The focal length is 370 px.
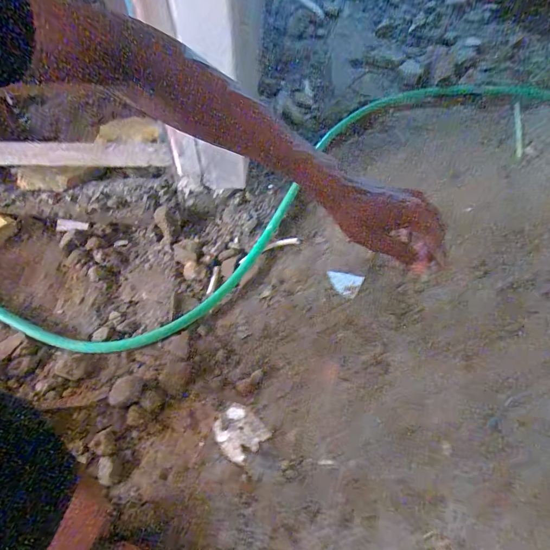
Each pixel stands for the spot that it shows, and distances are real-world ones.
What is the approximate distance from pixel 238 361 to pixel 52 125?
1.975 feet

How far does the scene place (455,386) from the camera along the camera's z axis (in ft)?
1.939

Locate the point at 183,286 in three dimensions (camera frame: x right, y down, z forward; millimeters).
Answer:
(-185, 23, 743)

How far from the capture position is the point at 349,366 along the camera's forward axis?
2.075ft

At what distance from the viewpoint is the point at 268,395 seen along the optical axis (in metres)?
0.616

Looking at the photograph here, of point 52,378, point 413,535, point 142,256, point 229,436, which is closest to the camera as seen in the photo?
point 413,535

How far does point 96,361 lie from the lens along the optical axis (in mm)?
661

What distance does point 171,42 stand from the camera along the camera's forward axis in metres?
0.558

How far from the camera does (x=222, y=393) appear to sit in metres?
0.624

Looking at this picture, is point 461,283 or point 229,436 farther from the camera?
point 461,283

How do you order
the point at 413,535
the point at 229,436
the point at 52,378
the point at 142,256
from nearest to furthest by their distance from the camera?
the point at 413,535 < the point at 229,436 < the point at 52,378 < the point at 142,256

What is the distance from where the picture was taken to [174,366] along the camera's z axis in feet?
2.140

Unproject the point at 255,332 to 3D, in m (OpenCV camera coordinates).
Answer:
(-0.037, 0.107, 0.683)

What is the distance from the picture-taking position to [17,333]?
2.287 ft

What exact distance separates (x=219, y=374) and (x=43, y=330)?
36.0cm

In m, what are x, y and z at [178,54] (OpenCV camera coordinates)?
(-0.149, -0.341, 0.572)

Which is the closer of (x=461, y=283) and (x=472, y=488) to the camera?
(x=472, y=488)

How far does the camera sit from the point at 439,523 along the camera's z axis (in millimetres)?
489

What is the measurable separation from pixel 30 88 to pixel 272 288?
59.9cm

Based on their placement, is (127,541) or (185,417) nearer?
(127,541)

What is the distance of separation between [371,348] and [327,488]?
0.233 meters

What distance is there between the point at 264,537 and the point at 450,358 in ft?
1.295

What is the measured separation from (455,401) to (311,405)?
22.5 centimetres
